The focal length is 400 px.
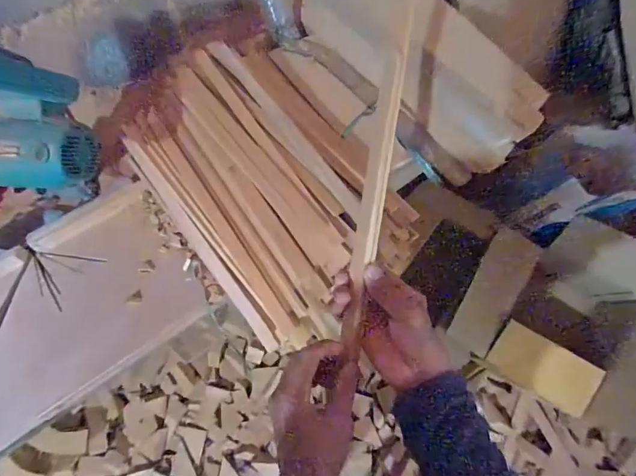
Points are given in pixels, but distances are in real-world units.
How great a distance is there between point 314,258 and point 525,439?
112.6 cm

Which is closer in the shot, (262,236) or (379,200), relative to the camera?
(379,200)

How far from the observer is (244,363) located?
1.343m

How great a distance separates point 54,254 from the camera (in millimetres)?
739

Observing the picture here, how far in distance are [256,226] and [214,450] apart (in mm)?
936

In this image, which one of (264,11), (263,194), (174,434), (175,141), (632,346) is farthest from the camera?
(174,434)

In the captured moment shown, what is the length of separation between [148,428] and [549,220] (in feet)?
4.590

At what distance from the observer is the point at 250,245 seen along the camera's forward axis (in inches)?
26.71

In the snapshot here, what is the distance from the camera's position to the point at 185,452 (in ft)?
4.139

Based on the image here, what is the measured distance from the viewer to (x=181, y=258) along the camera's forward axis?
2.435 ft

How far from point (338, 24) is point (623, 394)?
4.076 feet

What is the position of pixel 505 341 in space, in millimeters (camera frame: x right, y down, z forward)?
(575, 318, 1291)

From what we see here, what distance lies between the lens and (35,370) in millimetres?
690

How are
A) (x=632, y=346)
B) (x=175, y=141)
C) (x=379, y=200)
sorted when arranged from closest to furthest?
(x=379, y=200), (x=175, y=141), (x=632, y=346)

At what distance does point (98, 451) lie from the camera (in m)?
1.224

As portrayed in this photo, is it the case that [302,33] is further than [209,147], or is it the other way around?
[302,33]

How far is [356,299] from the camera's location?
1.472ft

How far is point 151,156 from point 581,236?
3.901 ft

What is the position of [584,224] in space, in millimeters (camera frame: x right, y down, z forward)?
(755, -41, 1193)

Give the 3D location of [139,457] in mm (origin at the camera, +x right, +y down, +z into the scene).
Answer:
(-560, 682, 1251)

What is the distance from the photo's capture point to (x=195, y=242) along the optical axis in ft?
2.403

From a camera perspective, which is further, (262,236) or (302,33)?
(302,33)

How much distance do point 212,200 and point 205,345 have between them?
0.780 metres
